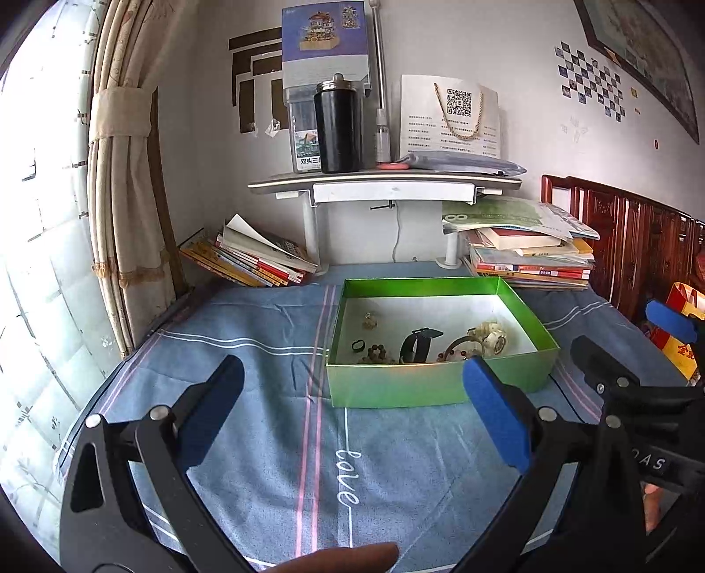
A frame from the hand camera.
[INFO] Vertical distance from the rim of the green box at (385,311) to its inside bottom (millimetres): 70
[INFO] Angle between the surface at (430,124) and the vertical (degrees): 1
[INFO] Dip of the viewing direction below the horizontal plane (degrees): 27
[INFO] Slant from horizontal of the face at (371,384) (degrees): 89
